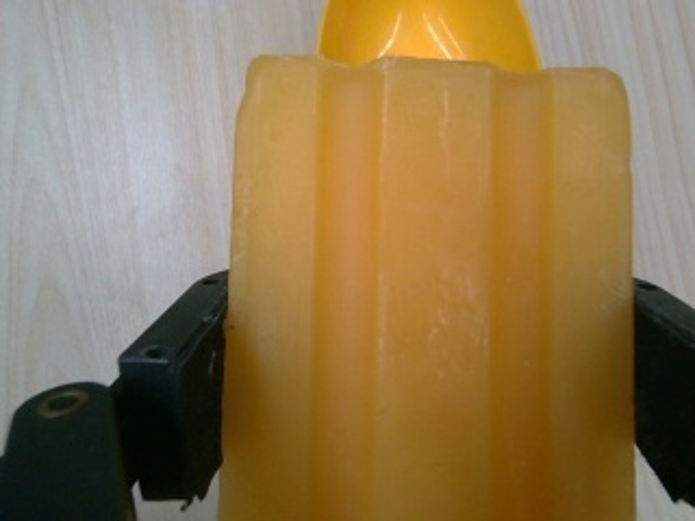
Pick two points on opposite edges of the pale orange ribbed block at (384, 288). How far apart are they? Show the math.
Physical size ≈ 6.5 cm
Edges: (231, 288), (630, 288)
Size in the image = 630 − 231 = 399 px
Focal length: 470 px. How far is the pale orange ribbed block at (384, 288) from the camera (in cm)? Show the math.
Depth = focal length × physical size / size in the image = 470 × 6.5 / 399 = 7.7 cm
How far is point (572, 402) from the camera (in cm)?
7.4
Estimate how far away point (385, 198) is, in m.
0.073
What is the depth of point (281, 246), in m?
0.075
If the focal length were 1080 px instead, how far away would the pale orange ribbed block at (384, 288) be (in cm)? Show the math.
Depth = focal length × physical size / size in the image = 1080 × 6.5 / 399 = 17.6 cm
